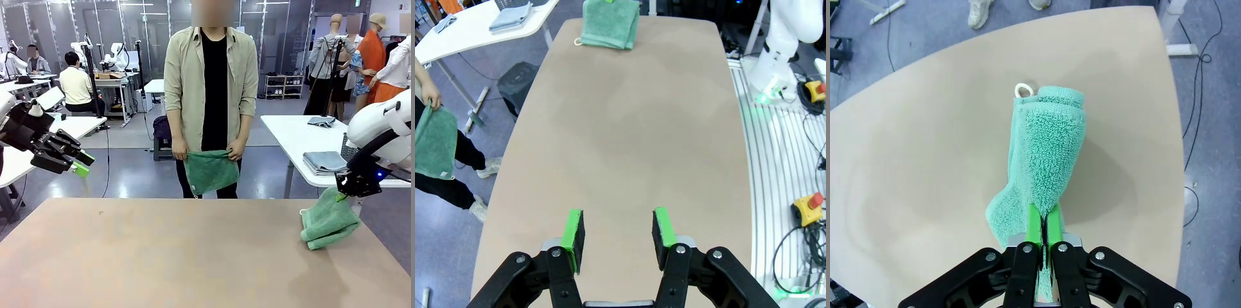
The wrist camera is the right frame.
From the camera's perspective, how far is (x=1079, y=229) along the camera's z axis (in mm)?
289

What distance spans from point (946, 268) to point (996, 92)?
0.309m

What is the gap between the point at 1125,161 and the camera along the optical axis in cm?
26.9

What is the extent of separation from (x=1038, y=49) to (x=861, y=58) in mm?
2216

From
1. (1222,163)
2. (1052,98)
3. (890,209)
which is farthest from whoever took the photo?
(1222,163)

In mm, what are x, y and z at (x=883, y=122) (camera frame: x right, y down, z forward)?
(-293, -62, 383)

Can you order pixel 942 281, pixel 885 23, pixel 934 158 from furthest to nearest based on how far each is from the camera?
pixel 885 23 → pixel 934 158 → pixel 942 281

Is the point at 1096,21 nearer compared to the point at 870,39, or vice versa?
the point at 1096,21

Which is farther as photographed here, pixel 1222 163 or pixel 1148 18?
pixel 1222 163

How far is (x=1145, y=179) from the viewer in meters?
0.263

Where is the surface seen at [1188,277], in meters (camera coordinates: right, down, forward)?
(0.884, 0.705, 1.007)

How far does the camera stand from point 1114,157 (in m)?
0.272

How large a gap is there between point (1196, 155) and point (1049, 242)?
1.183m

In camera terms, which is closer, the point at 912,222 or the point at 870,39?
the point at 912,222

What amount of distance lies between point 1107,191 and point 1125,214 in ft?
0.122

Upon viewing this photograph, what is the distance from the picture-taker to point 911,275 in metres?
0.391

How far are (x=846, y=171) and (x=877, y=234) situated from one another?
0.178 metres

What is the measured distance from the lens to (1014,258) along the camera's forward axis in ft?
0.304

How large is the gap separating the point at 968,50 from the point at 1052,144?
10.38 inches

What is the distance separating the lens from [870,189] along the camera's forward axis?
40.8 cm

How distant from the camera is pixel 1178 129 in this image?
24.9 cm

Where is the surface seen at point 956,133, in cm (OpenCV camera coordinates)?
(-11.8, -3.1, 33.3)

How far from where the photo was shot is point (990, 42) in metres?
0.311
